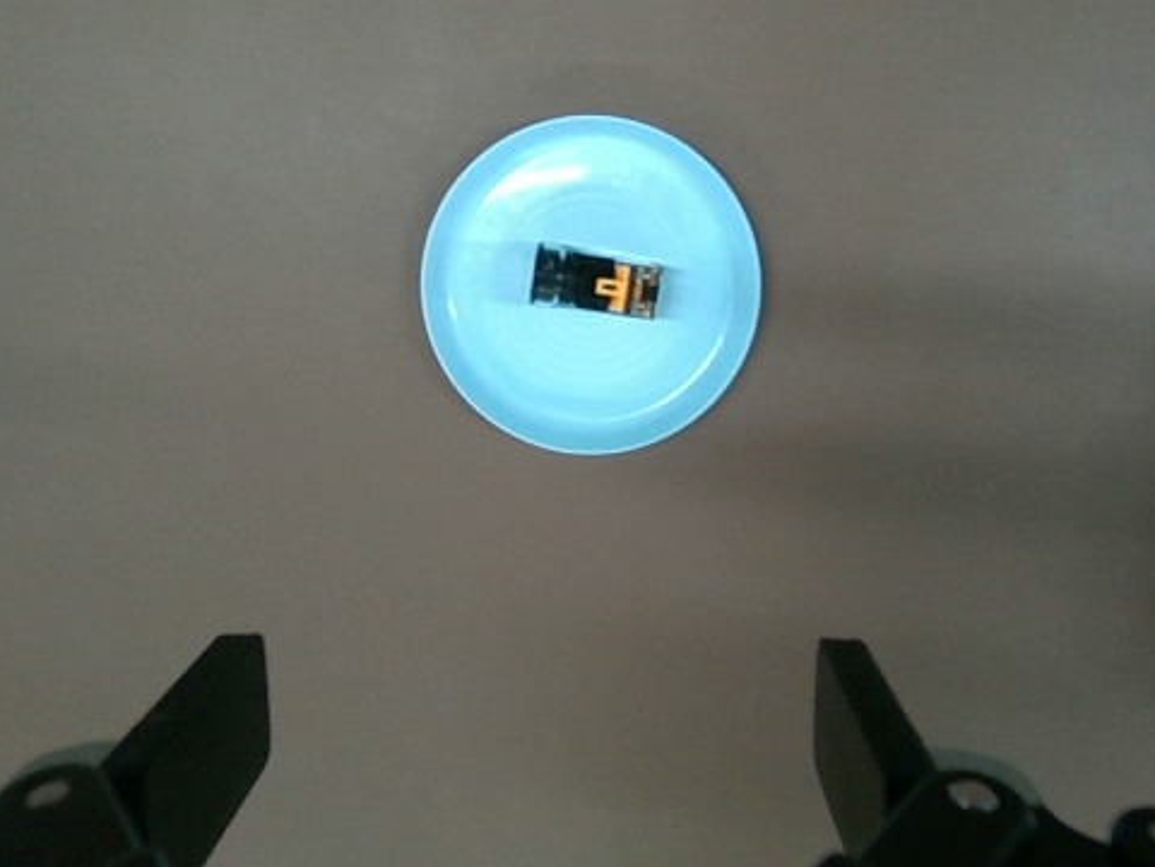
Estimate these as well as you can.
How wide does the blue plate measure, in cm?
18.6 centimeters
